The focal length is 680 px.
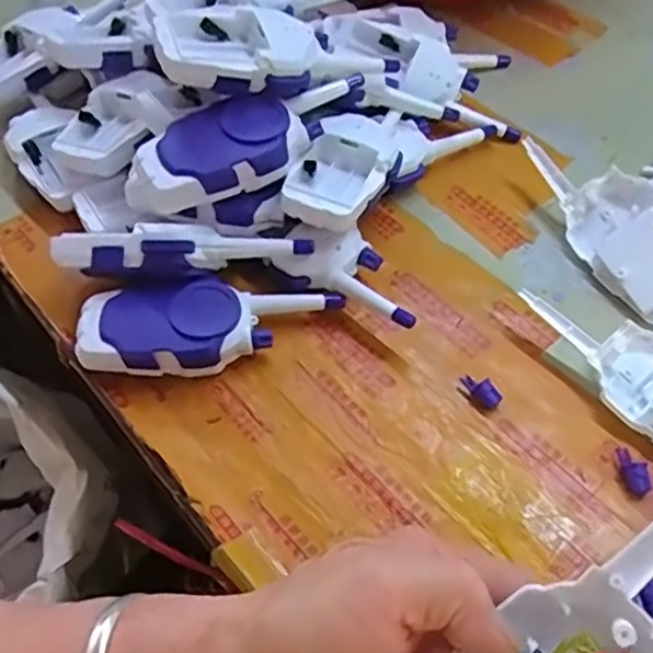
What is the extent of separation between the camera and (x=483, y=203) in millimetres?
523

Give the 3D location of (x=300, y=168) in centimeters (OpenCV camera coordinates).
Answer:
(-1.7, -10.7, 45.8)

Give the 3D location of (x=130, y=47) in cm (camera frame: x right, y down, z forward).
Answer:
(-15.2, -21.7, 52.6)

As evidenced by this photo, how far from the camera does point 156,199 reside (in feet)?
1.440

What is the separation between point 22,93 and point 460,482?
484 millimetres

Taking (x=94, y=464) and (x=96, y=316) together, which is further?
(x=94, y=464)

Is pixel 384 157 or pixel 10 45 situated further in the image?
pixel 10 45

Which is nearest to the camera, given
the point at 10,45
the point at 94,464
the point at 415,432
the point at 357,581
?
the point at 357,581

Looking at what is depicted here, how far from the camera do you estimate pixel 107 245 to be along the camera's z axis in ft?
1.430

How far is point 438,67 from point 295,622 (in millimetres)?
455

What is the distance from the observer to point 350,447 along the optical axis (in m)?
0.407

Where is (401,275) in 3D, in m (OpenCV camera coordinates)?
(0.053, -0.036, 0.480)

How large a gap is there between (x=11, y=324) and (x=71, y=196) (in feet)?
0.840

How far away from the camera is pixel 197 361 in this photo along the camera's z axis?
41.7 cm

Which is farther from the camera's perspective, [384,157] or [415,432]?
[384,157]

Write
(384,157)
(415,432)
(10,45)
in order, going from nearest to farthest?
(415,432) < (384,157) < (10,45)

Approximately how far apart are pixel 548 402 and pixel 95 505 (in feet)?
1.124

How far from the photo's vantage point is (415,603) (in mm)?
218

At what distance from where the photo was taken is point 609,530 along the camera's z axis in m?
0.371

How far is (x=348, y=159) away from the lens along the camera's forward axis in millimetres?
475

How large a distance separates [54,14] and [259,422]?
417 mm

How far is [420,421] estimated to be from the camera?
0.415 m

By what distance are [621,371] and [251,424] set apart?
0.232 metres
